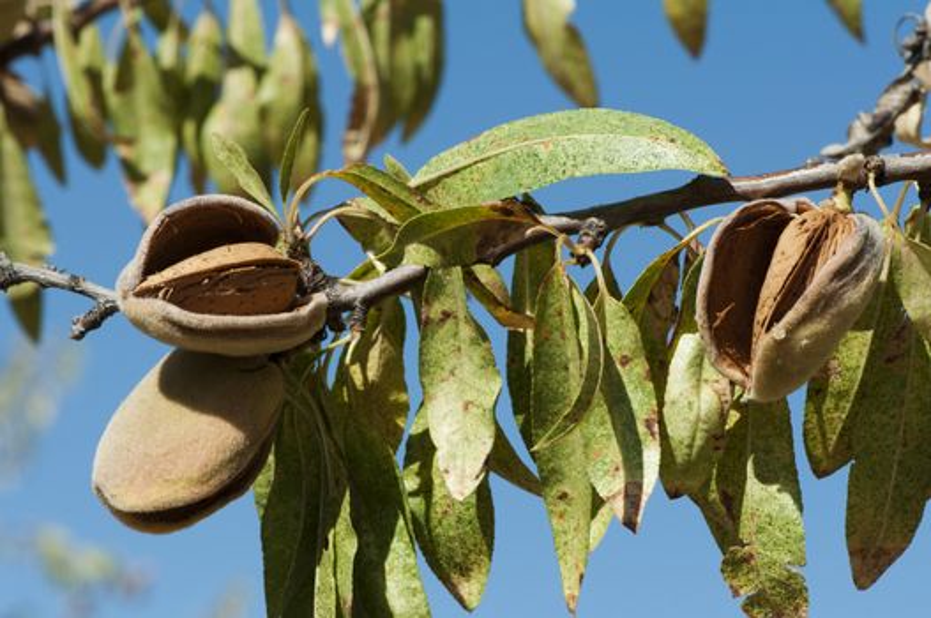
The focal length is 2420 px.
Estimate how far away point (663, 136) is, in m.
0.470
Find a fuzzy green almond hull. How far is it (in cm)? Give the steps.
Pixel: (795, 299)
Edges: (725, 375), (840, 212)
Apparent span = √((840 - 725)² + (375 - 212)²) = 199 px
True span ≈ 3.7 cm
Distance from the camera = focal length · true span / apparent span = 2420 · 3.7 / 199 = 45.0 cm
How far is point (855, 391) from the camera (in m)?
0.480
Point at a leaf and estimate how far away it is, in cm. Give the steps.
Pixel: (560, 156)
Edges: (416, 177), (702, 142)
Apparent span = √((702 - 416)² + (177 - 142)²) = 288 px
True span ≈ 5.7 cm
Distance from the camera = focal length · true span / apparent span = 2420 · 5.7 / 288 = 47.9 cm
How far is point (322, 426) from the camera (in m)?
0.495
